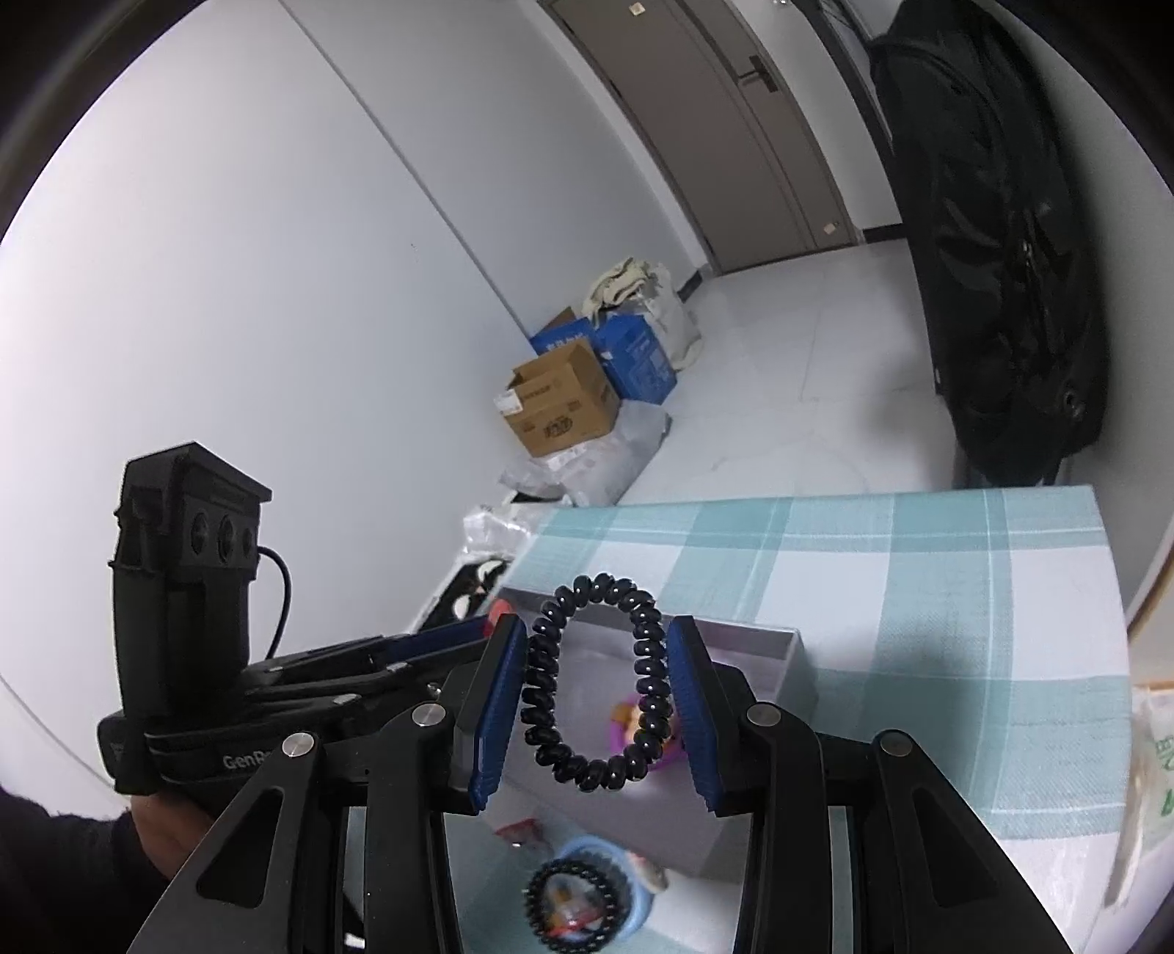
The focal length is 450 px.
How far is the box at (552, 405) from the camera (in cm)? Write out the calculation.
Real size: about 29.3 cm
Endpoints: (510, 427), (606, 377)
Size in the image = sqrt((606 - 510)^2 + (427 - 377)^2) = 108 px
Distance from the camera = focal length * real size / size in the image = 450 * 29.3 / 108 = 122.1 cm
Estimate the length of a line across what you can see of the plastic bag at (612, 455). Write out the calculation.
Real size: about 40.8 cm
Endpoints: (540, 496), (668, 424)
Size in the image = sqrt((668 - 540)^2 + (496 - 424)^2) = 147 px
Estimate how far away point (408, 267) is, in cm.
103.6
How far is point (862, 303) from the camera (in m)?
1.274
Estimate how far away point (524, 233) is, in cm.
134.1
